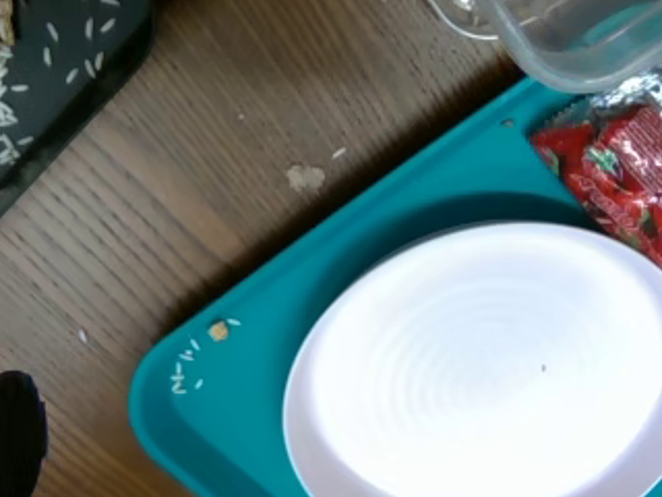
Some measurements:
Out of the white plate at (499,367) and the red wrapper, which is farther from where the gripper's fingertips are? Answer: white plate
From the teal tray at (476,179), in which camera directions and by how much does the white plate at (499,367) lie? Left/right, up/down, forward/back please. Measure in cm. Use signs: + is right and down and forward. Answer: [1.5, 8.6, 3.0]
